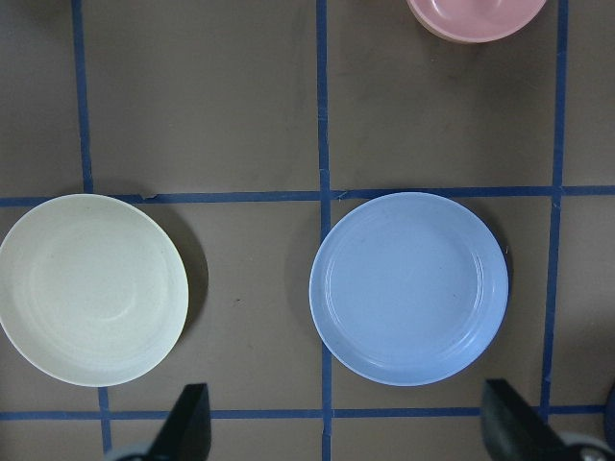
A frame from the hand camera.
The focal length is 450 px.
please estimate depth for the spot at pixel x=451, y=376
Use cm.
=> 48.9
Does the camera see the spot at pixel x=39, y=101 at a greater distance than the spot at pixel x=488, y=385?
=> Yes.
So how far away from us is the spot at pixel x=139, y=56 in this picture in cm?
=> 45.3
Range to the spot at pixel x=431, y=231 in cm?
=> 46.3
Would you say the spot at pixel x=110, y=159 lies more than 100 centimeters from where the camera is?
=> No.
